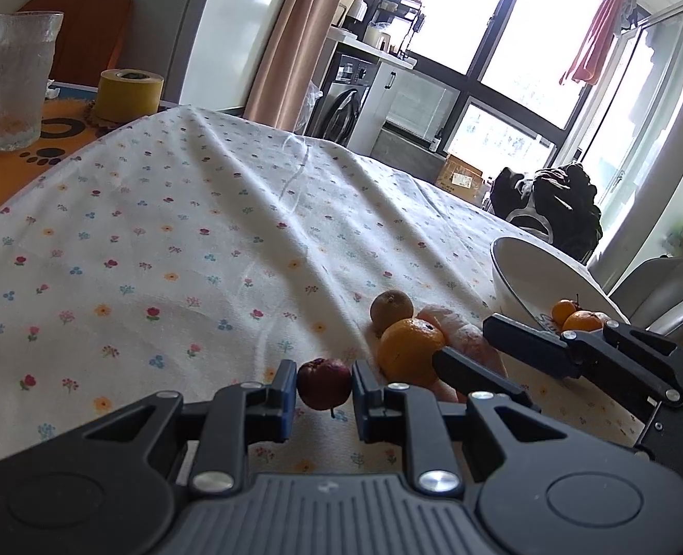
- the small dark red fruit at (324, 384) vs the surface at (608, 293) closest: The small dark red fruit at (324, 384)
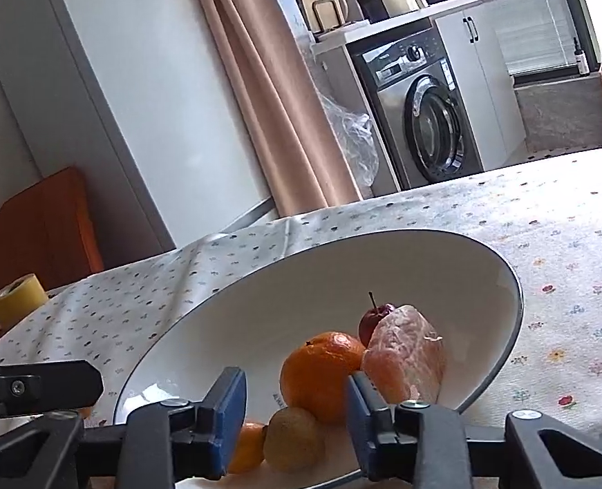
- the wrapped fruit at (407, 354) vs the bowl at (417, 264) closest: The wrapped fruit
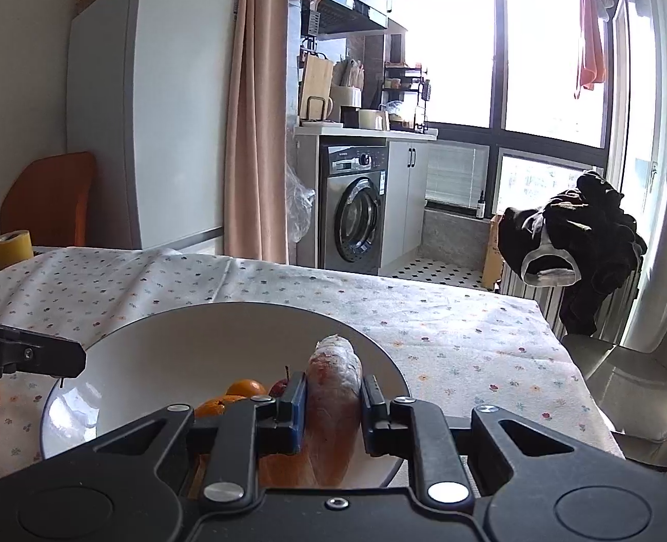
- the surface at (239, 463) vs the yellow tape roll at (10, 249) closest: The surface at (239, 463)
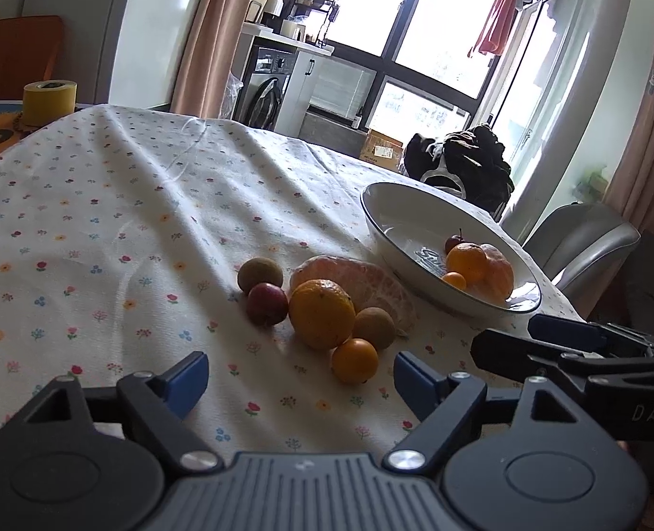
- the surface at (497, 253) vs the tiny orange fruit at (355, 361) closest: The tiny orange fruit at (355, 361)
